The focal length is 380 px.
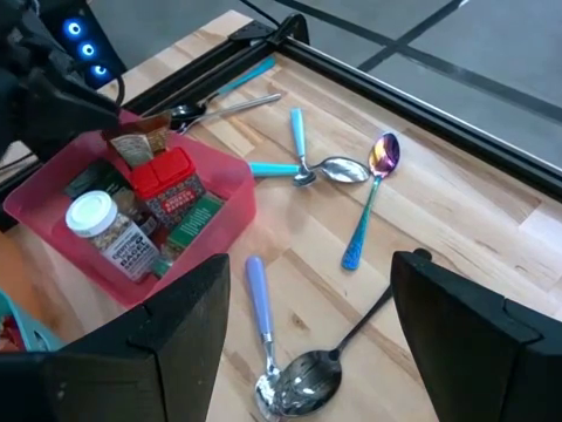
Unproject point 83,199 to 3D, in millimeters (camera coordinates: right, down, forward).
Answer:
(-184, -10, 354)

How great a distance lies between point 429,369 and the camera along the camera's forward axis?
0.092 m

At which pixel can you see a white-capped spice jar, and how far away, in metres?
(110, 235), 0.357 metres

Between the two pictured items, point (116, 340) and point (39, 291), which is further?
point (39, 291)

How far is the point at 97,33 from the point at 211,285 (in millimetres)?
2307

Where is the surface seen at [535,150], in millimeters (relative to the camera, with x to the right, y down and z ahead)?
(986, -233, 1460)

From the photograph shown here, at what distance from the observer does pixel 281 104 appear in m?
0.551

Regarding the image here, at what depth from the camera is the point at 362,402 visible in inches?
12.47

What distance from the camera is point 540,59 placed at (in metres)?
1.745

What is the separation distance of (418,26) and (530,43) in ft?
1.815

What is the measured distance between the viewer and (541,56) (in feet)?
5.754

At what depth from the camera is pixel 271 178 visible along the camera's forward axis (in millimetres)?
474

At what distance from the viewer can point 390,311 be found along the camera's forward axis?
1.165 feet

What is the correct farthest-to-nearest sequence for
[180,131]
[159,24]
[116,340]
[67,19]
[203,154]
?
[159,24] > [67,19] > [180,131] > [203,154] > [116,340]

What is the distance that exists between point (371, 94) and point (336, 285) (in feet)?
0.915

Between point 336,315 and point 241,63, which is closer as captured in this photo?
point 336,315

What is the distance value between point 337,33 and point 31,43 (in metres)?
2.084

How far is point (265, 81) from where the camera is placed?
58.9cm
